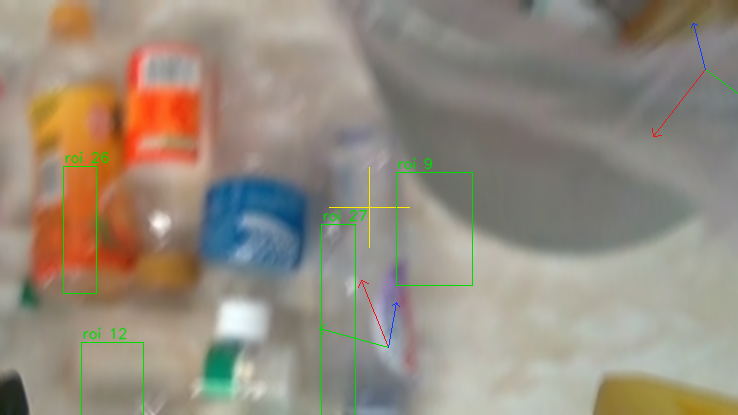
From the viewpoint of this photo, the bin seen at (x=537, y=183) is 0.301 metres away.
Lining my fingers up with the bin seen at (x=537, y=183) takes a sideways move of 0.100 metres to the right.
